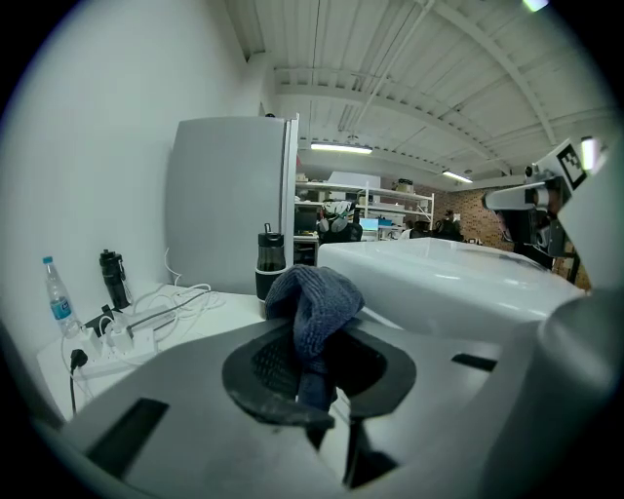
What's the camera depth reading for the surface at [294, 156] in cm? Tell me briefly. Close to 54.9 cm.
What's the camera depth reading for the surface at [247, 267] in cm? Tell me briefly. Close to 58.0 cm.
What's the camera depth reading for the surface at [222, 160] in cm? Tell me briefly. Close to 49.0 cm.
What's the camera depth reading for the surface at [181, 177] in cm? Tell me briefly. Close to 45.9 cm.
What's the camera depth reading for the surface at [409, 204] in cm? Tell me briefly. Close to 373.0 cm.
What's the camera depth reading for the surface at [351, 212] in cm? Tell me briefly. Close to 146.9 cm.
